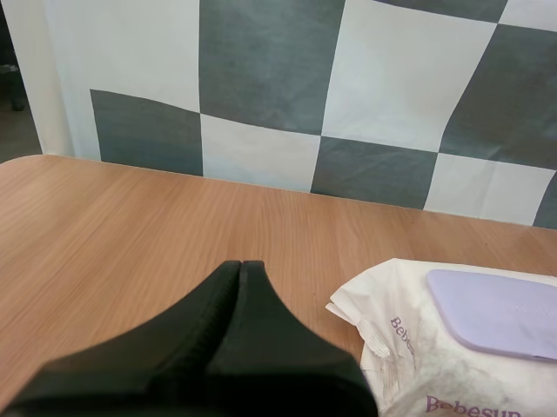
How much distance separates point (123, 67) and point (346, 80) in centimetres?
26.4

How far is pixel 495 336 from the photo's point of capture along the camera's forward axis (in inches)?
7.57

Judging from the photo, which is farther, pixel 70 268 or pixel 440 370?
pixel 70 268

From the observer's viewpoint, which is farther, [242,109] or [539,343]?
[242,109]

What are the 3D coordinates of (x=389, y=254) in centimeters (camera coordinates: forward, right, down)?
(36.2, 11.2, 5.2)

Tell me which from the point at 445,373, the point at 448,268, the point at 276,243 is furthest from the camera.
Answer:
the point at 276,243

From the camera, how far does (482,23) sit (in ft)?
1.106

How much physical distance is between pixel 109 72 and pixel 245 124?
174 millimetres

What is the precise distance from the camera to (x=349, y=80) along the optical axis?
0.392m

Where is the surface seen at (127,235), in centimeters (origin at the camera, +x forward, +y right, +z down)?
(33.4, -15.6, 2.9)

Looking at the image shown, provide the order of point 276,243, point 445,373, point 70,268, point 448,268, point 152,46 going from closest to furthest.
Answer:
point 445,373, point 448,268, point 70,268, point 276,243, point 152,46

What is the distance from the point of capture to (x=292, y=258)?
1.105ft

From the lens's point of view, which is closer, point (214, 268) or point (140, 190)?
point (214, 268)

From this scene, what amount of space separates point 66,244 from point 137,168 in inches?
6.34

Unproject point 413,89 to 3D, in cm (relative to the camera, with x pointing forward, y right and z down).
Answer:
(38.9, 14.9, -13.7)

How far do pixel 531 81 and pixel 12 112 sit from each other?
223.9 centimetres

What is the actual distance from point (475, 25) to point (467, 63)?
0.038m

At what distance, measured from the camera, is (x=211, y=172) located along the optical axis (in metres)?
0.459

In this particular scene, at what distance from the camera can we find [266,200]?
422 mm

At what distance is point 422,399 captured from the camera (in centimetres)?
18.1

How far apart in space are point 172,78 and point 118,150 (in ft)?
0.437

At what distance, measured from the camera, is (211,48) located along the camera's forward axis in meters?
0.377

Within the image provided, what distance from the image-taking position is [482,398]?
0.583 feet
